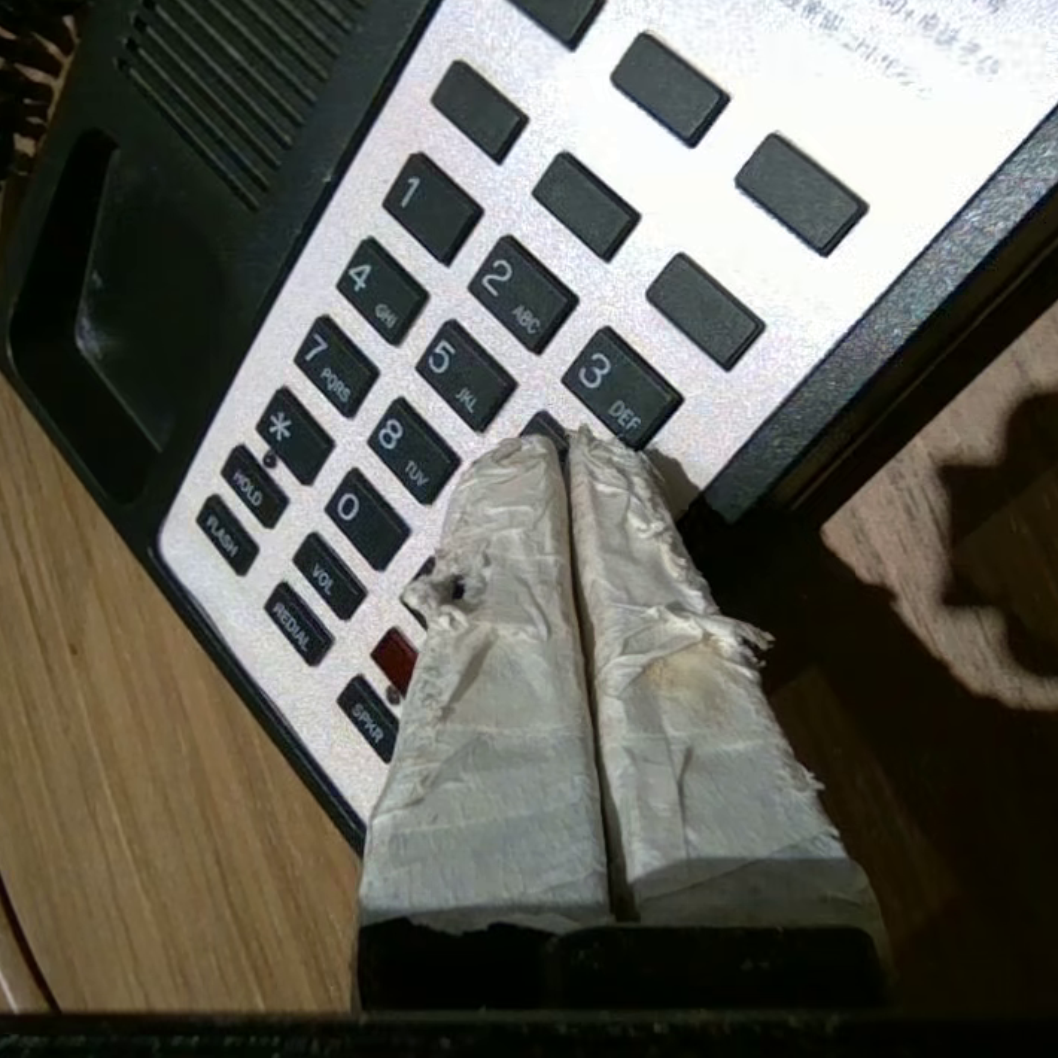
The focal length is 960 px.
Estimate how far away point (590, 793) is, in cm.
7.7
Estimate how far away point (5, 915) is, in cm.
27.7
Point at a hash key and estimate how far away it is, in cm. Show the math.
Position in the image: (610, 377)
Edge pixels: (581, 350), (660, 427)
Size in pixels = sqrt((660 - 581)^2 + (427 - 350)^2) = 110 px
True size: about 1.5 cm
Distance = focal length * true size / size in pixels = 960 * 1.5 / 110 = 13.1 cm
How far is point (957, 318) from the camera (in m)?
0.112
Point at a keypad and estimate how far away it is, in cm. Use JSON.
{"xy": [456, 367], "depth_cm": 14.3}
